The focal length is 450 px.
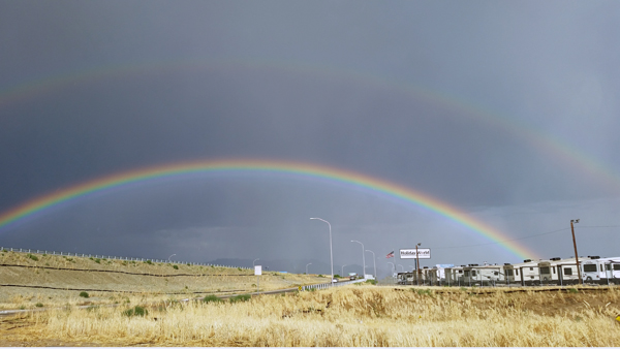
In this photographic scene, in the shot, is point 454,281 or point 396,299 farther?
point 454,281

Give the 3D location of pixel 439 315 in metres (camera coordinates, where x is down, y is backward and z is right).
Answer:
(8.84, -28.38, 8.13)

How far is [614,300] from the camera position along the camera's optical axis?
105 ft

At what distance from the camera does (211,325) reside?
50.5 feet

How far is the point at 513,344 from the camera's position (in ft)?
42.2

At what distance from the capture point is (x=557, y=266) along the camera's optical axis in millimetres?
63781

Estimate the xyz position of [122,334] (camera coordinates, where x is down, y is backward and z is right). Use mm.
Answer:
(5226, -14812, -6139)

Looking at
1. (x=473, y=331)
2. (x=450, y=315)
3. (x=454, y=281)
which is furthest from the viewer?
(x=454, y=281)

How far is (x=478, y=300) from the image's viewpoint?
3728cm

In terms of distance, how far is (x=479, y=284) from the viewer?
67062 mm

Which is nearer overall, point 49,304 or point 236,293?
point 49,304

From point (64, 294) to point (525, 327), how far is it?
54.9 meters

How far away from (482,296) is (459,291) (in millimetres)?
4407

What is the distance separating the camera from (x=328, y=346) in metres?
13.1

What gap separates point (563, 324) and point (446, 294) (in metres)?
28.9

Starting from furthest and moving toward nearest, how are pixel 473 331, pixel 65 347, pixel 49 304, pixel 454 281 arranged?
pixel 454 281
pixel 49 304
pixel 473 331
pixel 65 347

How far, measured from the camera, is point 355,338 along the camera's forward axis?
44.4 ft

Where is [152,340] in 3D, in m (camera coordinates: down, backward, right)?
(5.10, -13.91, -4.84)

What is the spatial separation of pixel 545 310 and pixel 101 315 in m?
29.0

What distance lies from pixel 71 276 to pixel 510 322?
73803mm

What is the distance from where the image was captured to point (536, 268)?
68.8 metres

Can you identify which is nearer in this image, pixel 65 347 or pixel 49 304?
pixel 65 347

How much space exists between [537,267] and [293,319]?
193ft
